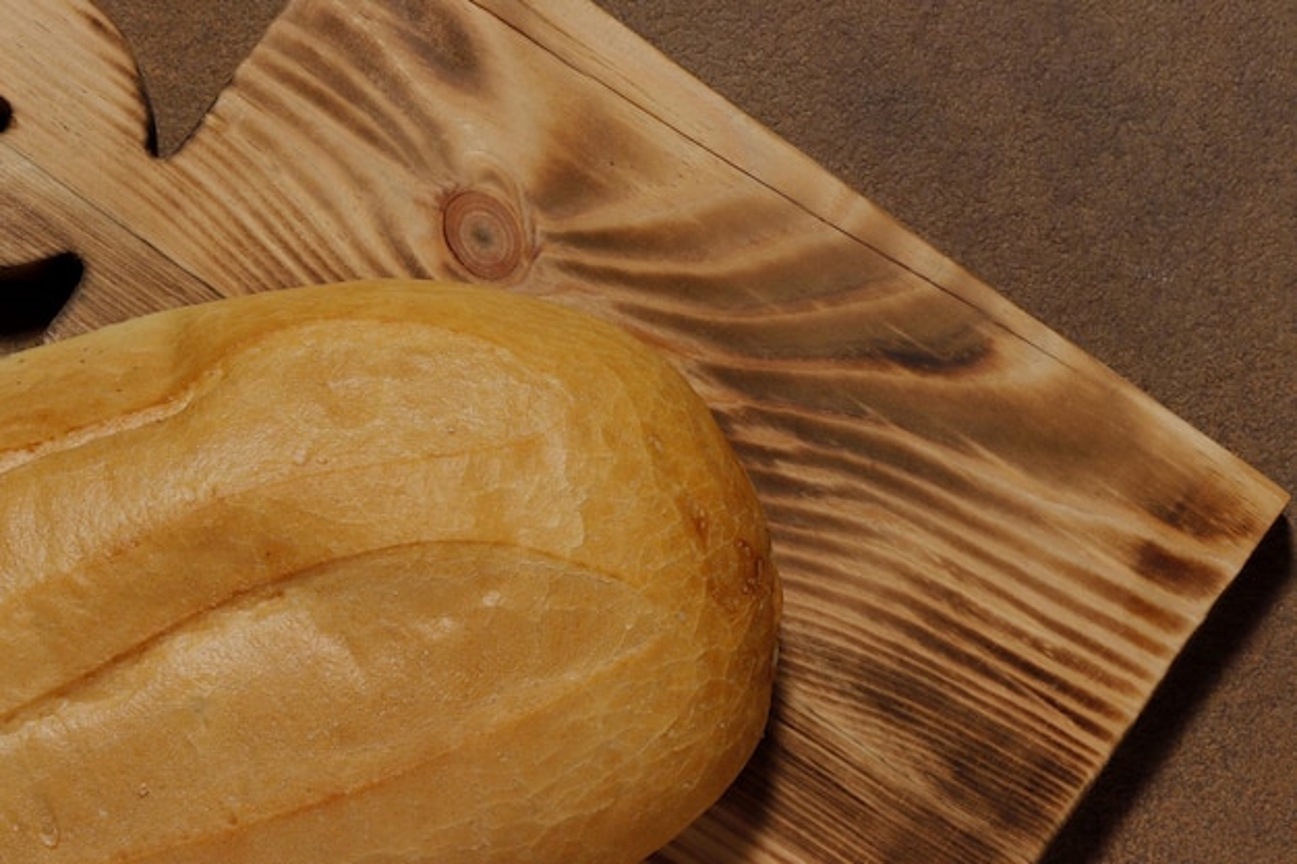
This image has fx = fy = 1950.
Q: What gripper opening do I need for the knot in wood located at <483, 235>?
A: 18 millimetres
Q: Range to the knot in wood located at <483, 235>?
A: 372 millimetres
